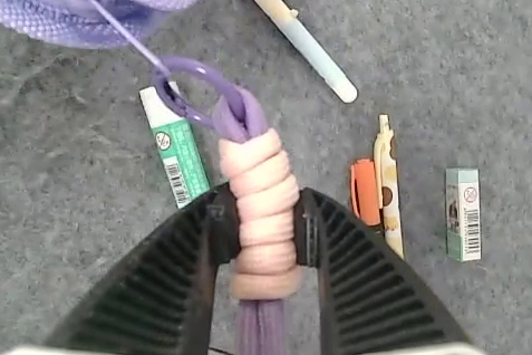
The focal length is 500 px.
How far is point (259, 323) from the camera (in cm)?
11.8
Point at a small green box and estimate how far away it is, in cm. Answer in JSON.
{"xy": [464, 211], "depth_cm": 32.8}
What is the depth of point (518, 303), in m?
0.360
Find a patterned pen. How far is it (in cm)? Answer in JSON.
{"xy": [384, 188], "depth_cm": 31.5}
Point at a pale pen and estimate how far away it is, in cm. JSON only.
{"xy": [296, 36], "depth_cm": 29.5}
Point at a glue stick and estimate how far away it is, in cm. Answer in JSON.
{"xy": [173, 149], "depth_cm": 26.2}
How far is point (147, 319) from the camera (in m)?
0.085
